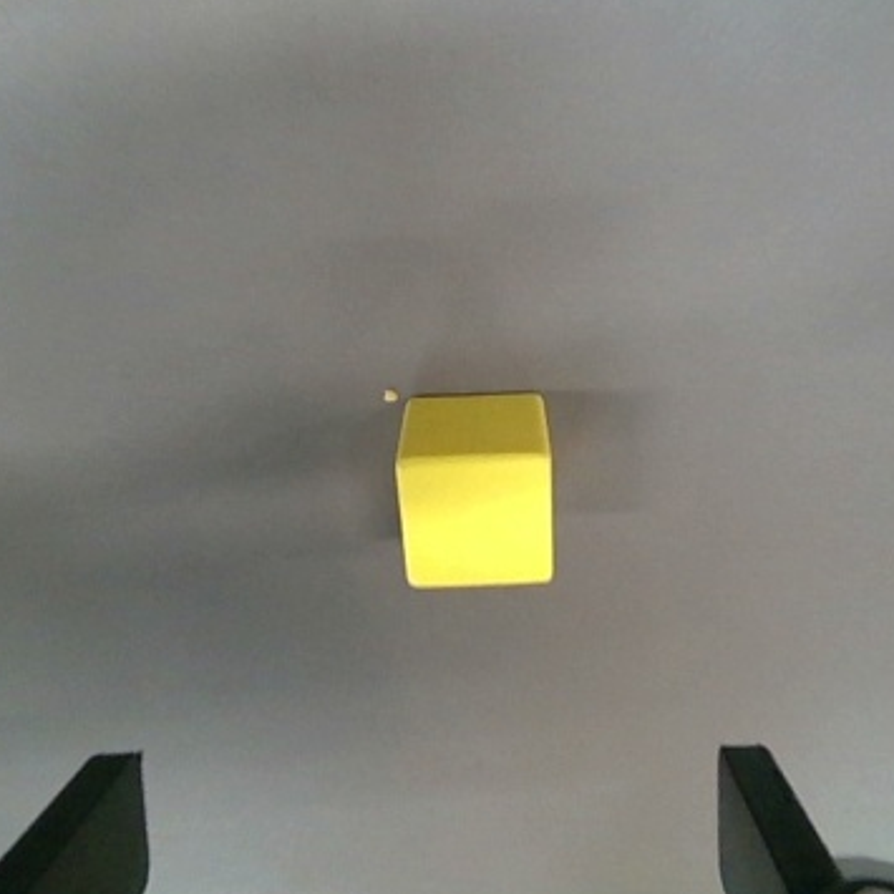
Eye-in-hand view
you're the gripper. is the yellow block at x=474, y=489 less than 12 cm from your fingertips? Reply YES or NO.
NO.
